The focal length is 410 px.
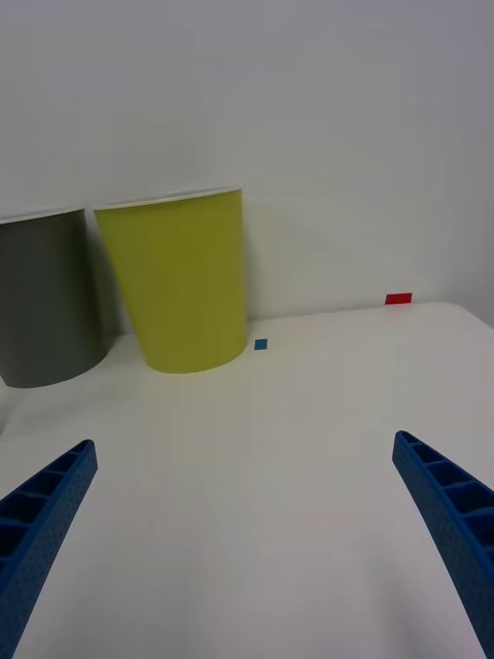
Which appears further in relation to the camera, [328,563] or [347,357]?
[347,357]

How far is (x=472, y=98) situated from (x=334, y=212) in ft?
0.79

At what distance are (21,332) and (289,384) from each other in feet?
1.17

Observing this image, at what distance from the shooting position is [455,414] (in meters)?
0.40

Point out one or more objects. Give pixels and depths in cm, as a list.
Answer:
- light green bin (185, 279): 49.8 cm
- gray bin (46, 298): 52.5 cm

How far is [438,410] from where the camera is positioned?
41.0 centimetres

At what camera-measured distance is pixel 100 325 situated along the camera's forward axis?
62.9cm

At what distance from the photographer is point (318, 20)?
52.8 centimetres

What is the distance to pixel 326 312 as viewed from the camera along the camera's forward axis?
27.90 inches

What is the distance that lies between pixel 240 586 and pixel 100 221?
1.379 feet

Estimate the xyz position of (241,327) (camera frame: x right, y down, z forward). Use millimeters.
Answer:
(-6, -4, 588)

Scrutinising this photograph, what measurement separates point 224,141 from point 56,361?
0.40 m

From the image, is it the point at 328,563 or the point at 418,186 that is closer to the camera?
the point at 328,563

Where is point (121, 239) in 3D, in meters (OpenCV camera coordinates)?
(-0.148, -0.109, 0.483)

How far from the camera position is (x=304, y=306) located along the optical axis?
70.6cm

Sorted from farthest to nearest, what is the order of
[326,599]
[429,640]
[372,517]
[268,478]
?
1. [268,478]
2. [372,517]
3. [326,599]
4. [429,640]

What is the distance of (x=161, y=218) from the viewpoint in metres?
0.46

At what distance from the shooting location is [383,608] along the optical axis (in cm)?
23.9
